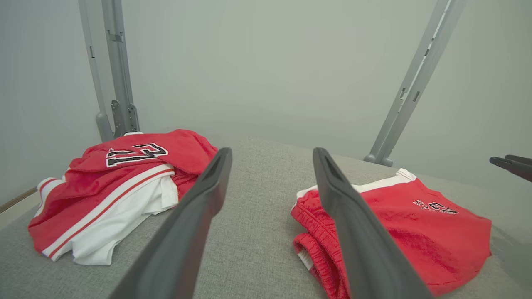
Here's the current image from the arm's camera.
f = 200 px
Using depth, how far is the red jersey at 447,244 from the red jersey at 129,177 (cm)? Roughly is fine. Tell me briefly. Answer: Roughly 38 cm.
